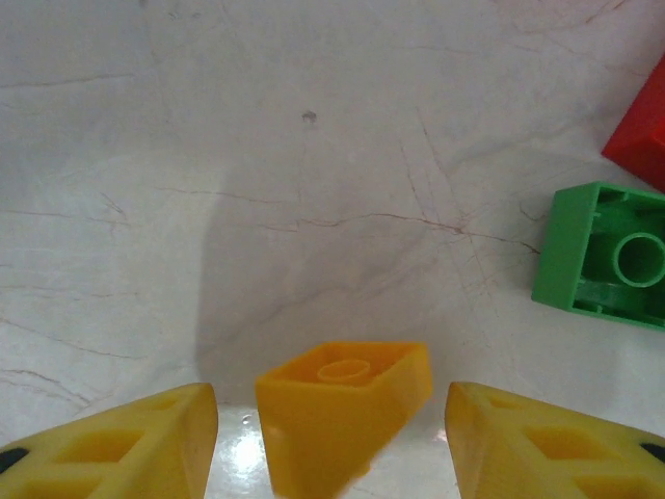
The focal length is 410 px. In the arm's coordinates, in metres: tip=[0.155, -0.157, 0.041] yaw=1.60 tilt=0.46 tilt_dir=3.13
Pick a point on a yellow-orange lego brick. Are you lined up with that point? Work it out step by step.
Yellow-orange lego brick: pixel (343, 411)
Where the gripper would land: (330, 405)
Offset right in the image: about 0.002 m
Offset up in the image: about 0.003 m
Image right, in the arm's axes = (cos(yaw), sin(yaw)) = (cos(1.60), sin(1.60)) = (-0.029, 1.000)
Image up, in the arm's axes = (-sin(yaw), cos(yaw)) = (-1.000, -0.029)
Move = offset right * image right + offset up * image up = 0.002 * (-0.029, 1.000) + 0.003 * (-1.000, -0.029) = (-0.003, 0.002) m
New position = tip + move = (0.155, -0.157) + (-0.003, 0.002) = (0.152, -0.155) m
Length of the move = sqrt((-0.003)^2 + 0.002^2) = 0.004 m
Lined up (within 0.02 m)? 0.004 < 0.02, so yes
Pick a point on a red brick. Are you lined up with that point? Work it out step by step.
Red brick: pixel (644, 130)
Where the gripper would land: (330, 405)
Offset right in the image: about 0.081 m
Offset up in the image: about 0.066 m
Image right, in the arm's axes = (cos(yaw), sin(yaw)) = (cos(1.60), sin(1.60)) = (-0.029, 1.000)
Image up, in the arm's axes = (-sin(yaw), cos(yaw)) = (-1.000, -0.029)
Move = offset right * image right + offset up * image up = 0.081 * (-0.029, 1.000) + 0.066 * (-1.000, -0.029) = (-0.068, 0.079) m
New position = tip + move = (0.155, -0.157) + (-0.068, 0.079) = (0.087, -0.078) m
Length of the move = sqrt((-0.068)^2 + 0.079^2) = 0.104 m
Lined up (within 0.02 m)? 0.104 >= 0.02, so no
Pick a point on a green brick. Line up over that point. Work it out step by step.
Green brick: pixel (608, 255)
Where the gripper would land: (330, 405)
Offset right in the image: about 0.069 m
Offset up in the image: about 0.034 m
Image right, in the arm's axes = (cos(yaw), sin(yaw)) = (cos(1.60), sin(1.60)) = (-0.029, 1.000)
Image up, in the arm's axes = (-sin(yaw), cos(yaw)) = (-1.000, -0.029)
Move = offset right * image right + offset up * image up = 0.069 * (-0.029, 1.000) + 0.034 * (-1.000, -0.029) = (-0.036, 0.068) m
New position = tip + move = (0.155, -0.157) + (-0.036, 0.068) = (0.119, -0.089) m
Length of the move = sqrt((-0.036)^2 + 0.068^2) = 0.077 m
Lined up already (within 0.02 m)? 0.077 >= 0.02, so no
